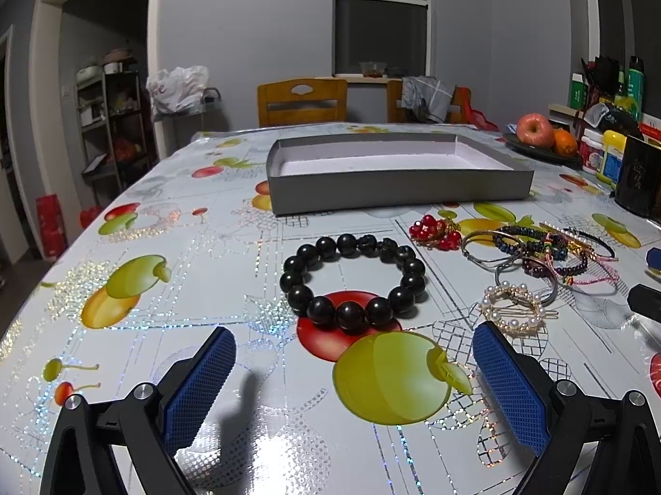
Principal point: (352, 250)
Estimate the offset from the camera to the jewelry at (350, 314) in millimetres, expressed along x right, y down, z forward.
(-2, 34, 142)
